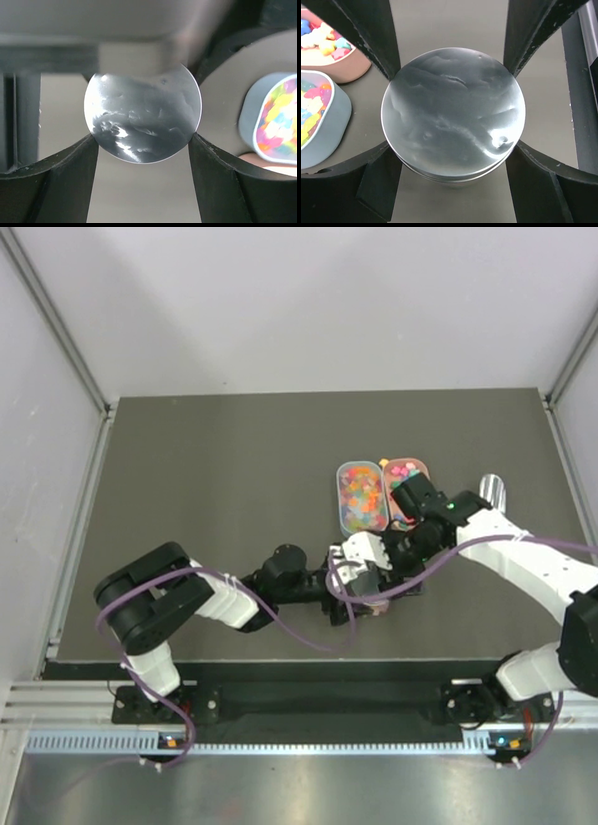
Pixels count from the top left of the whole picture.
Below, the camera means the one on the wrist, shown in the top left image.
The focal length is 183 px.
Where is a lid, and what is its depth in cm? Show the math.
Location: (143, 118)
Edges: (86, 122), (201, 110)
Span in the image = √((201 - 86)² + (122 - 110)²) = 116 px
Actual span ≈ 8.3 cm
Depth = focal length · actual span / span in the image = 183 · 8.3 / 116 = 13.1 cm
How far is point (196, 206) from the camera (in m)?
0.279
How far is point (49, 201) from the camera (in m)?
0.073
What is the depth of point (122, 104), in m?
0.126
